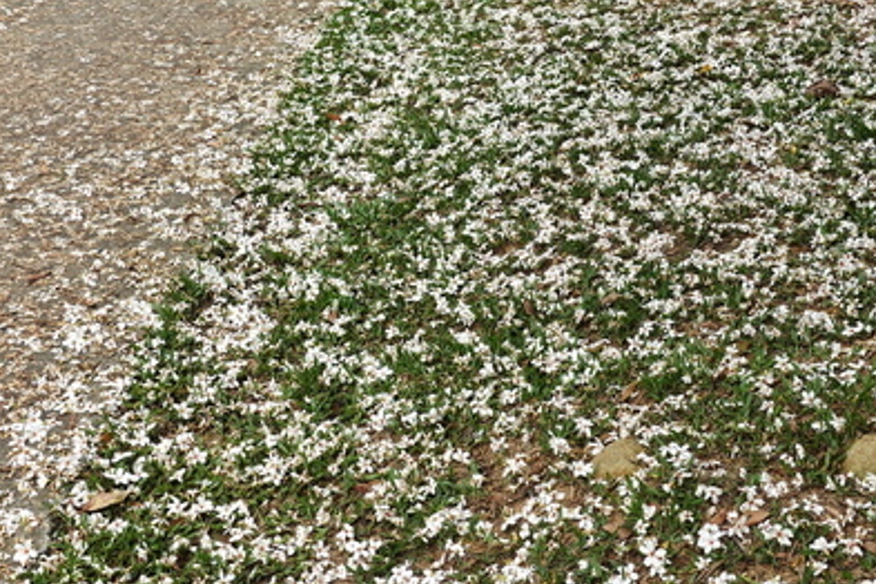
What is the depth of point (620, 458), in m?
2.469
